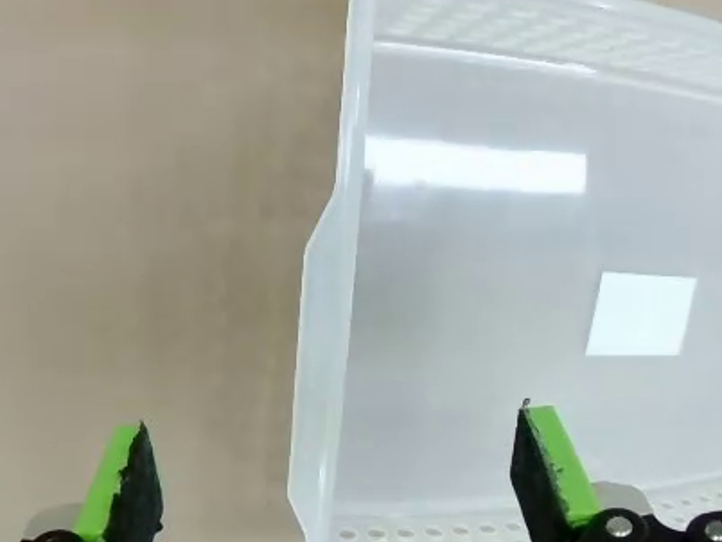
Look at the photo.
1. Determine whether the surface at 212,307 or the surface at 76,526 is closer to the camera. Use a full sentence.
Of the two, the surface at 212,307 and the surface at 76,526, the one nearest the camera is the surface at 76,526.
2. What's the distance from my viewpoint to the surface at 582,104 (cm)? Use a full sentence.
The surface at 582,104 has a depth from the camera of 24.6 cm.
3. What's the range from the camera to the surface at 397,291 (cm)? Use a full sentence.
The camera sees the surface at 397,291 at a depth of 24.8 cm.
